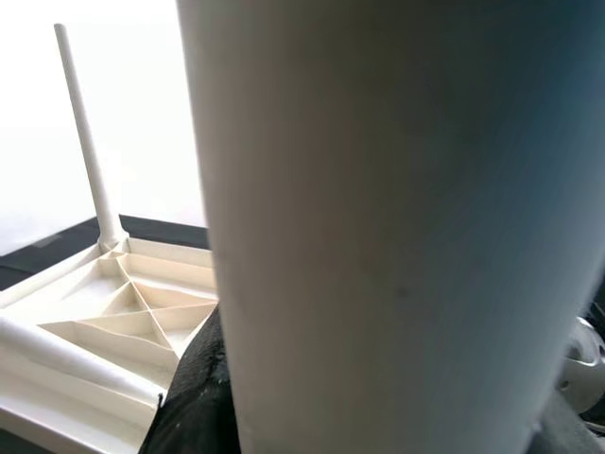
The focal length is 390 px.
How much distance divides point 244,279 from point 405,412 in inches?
1.35

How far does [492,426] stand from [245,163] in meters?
0.060

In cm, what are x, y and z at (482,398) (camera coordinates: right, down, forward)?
(2.9, 2.8, 6.3)

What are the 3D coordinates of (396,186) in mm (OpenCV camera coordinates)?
(12, -5, 51)

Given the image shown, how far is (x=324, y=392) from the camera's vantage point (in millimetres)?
63

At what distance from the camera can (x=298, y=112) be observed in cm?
5.3

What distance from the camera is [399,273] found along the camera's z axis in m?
0.054

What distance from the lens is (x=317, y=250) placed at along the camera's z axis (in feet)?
0.185

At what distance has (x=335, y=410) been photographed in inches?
2.50

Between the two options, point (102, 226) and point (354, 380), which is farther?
point (102, 226)

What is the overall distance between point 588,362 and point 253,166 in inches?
9.25

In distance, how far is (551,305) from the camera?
0.066 meters

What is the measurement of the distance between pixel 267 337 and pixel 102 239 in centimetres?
62.4

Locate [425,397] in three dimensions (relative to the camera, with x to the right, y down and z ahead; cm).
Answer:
(1.9, 2.7, 6.1)

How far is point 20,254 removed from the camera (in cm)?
70.9

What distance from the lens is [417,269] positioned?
0.177 feet

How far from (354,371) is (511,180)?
36 millimetres

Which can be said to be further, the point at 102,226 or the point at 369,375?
the point at 102,226

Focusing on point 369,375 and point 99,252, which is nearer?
point 369,375

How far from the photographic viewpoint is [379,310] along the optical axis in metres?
0.056

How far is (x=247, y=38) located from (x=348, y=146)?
2.1cm
